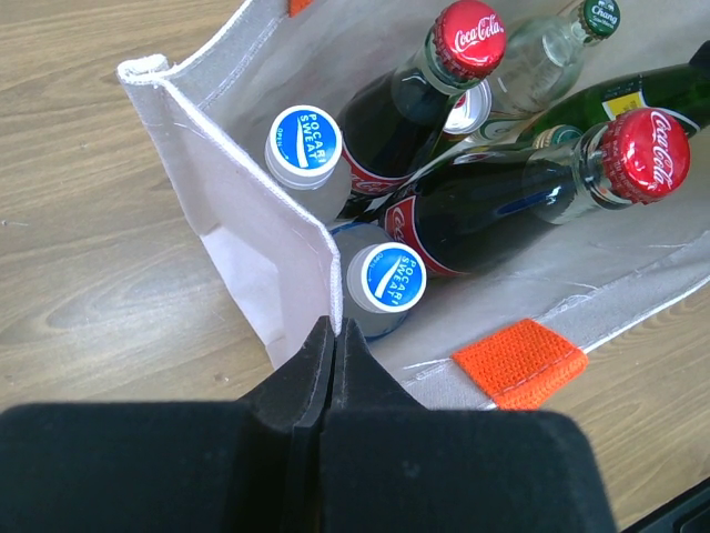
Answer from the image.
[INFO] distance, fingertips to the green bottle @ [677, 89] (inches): 8.6
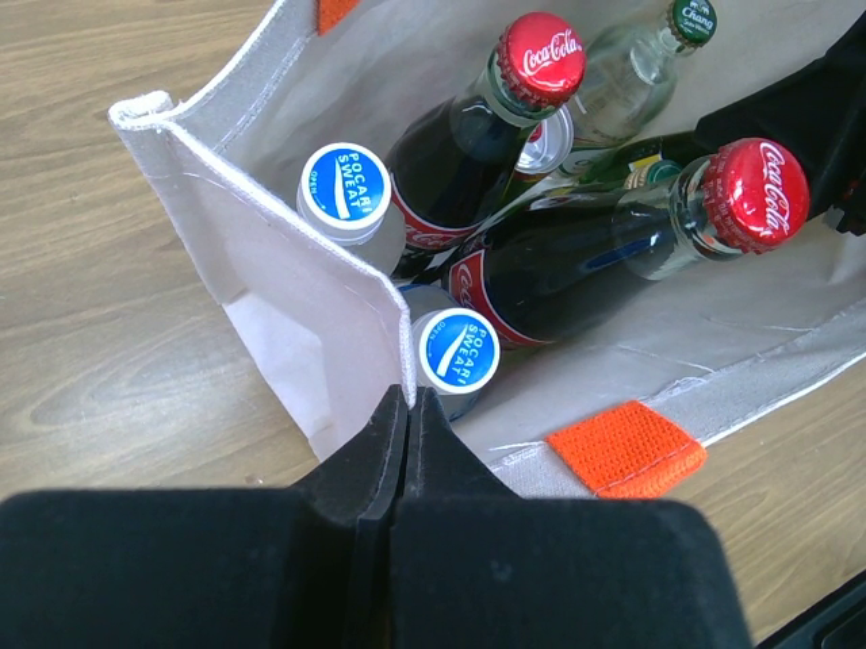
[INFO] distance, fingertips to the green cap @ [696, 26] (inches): 10.0
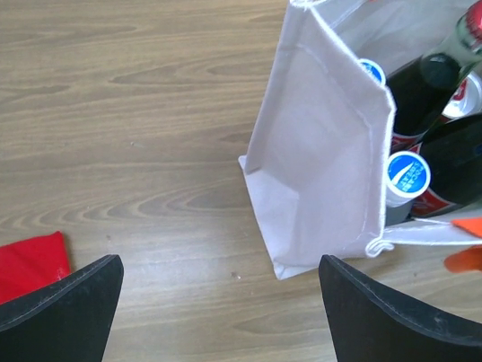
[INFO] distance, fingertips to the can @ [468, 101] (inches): 11.5
